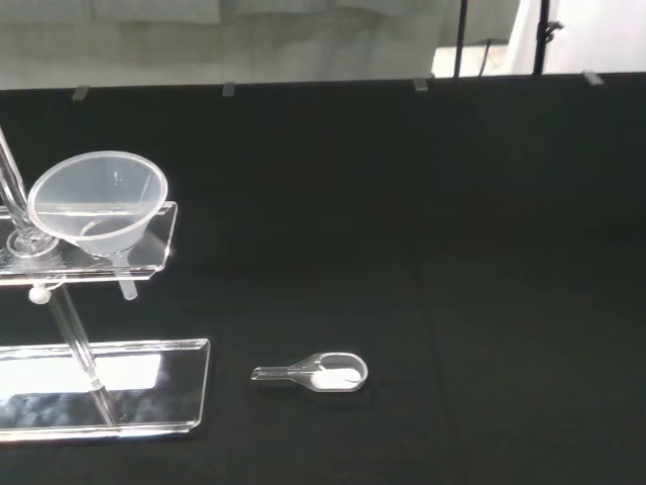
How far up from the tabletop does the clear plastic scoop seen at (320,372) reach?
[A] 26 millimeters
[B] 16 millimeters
B
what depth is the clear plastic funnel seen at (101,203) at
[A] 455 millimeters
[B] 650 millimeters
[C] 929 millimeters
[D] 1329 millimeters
A
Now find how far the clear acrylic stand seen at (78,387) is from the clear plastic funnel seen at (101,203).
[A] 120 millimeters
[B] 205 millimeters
B
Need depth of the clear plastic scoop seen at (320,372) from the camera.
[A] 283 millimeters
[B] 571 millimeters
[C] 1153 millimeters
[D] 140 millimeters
B
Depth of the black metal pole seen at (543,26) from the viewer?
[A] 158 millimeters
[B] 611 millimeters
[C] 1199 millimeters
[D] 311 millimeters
C
